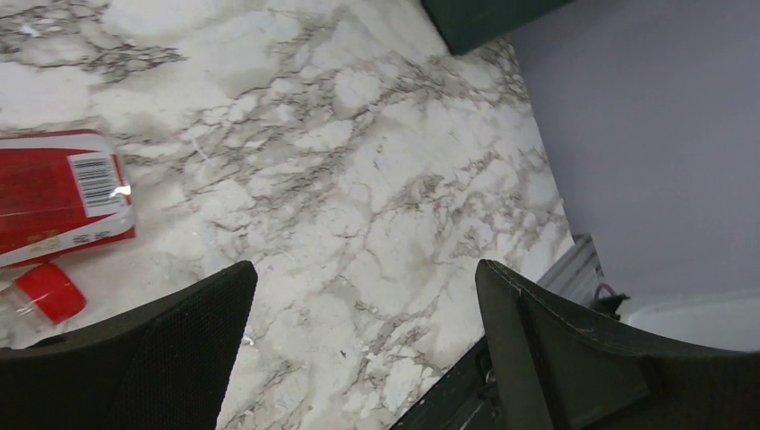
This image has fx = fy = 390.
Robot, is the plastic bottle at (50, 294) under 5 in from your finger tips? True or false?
false

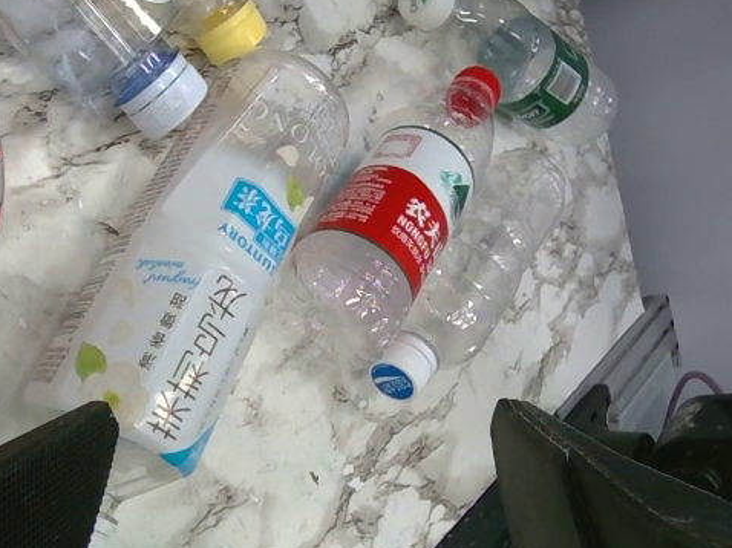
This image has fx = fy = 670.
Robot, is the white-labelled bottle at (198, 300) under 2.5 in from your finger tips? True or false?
false

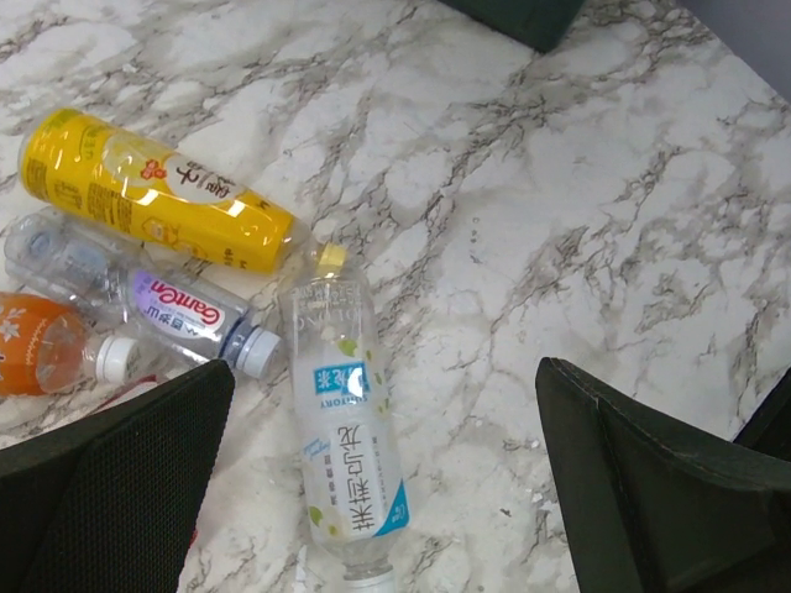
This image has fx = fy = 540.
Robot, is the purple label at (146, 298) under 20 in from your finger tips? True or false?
true

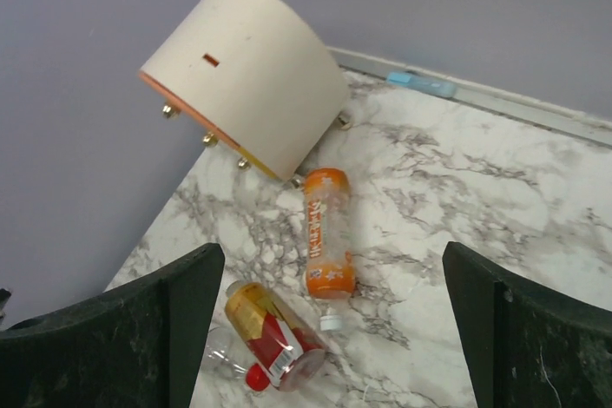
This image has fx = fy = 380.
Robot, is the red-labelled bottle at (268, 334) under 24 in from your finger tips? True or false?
true

